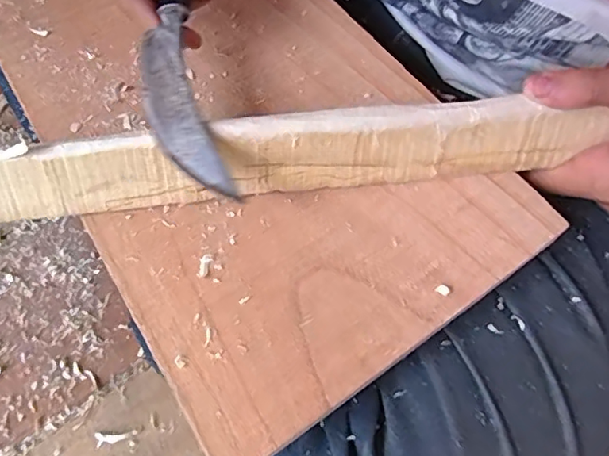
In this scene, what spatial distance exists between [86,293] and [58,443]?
122mm

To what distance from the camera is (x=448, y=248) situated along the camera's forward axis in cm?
27.5

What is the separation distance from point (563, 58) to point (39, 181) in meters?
0.290

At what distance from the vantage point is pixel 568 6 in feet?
0.962

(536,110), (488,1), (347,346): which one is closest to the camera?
(347,346)

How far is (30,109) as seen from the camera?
0.279m

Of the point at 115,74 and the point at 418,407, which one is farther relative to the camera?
the point at 115,74

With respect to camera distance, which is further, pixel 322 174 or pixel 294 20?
pixel 294 20

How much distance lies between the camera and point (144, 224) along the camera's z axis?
0.853ft

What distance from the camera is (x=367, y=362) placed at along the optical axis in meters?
0.248

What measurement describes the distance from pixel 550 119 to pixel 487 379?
13.0cm

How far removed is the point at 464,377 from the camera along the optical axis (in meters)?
0.270

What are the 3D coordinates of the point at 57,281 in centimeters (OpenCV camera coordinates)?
(-22.9, 4.9, 48.6)

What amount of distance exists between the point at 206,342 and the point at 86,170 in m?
0.096

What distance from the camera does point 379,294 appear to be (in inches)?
10.30

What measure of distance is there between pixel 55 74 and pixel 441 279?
0.239m

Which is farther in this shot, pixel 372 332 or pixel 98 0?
pixel 98 0

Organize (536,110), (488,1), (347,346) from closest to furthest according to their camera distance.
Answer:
(347,346) < (536,110) < (488,1)

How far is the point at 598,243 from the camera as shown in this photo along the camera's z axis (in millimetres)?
334

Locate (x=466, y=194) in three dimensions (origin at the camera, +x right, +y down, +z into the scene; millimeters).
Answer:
(83, -19, 291)

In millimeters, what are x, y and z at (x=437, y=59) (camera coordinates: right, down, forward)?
(87, -114, 359)

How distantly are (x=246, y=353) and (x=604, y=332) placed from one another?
19.1 cm

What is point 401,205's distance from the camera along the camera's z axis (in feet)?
0.935
